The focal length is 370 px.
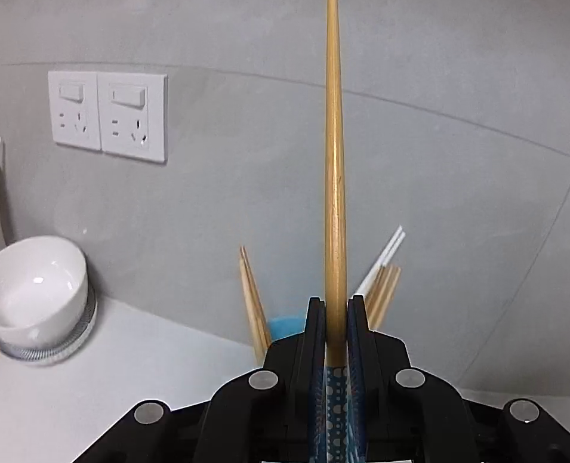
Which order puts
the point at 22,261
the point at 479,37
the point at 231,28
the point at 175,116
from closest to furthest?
the point at 479,37 → the point at 231,28 → the point at 175,116 → the point at 22,261

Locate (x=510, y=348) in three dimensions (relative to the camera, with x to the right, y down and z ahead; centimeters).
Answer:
(26.2, 14.2, 36.0)

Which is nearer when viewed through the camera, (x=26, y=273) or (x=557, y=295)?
(x=557, y=295)

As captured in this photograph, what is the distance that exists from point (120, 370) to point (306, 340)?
416 millimetres

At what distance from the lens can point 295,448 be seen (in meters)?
0.07

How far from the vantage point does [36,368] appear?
391 millimetres

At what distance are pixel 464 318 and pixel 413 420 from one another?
33.3cm

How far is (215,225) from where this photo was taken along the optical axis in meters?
0.38

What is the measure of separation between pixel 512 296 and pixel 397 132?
0.701 feet

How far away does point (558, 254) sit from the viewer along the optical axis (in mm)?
286

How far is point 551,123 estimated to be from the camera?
0.23m

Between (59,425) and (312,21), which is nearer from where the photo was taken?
(312,21)

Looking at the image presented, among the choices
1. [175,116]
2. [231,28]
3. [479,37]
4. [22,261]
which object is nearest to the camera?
[479,37]

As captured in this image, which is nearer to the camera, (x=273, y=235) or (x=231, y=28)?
(x=231, y=28)

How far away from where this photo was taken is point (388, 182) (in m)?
0.30

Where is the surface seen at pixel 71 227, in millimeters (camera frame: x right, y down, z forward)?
(-296, -6, 448)

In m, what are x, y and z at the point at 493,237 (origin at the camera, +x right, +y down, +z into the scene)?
(0.191, 0.006, 0.299)

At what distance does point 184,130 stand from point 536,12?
0.32 meters

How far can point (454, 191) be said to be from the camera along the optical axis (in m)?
0.29

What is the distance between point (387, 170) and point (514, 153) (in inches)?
4.36

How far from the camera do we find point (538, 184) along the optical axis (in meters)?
0.26

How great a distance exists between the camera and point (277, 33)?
0.26m

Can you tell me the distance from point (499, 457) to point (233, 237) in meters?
0.34
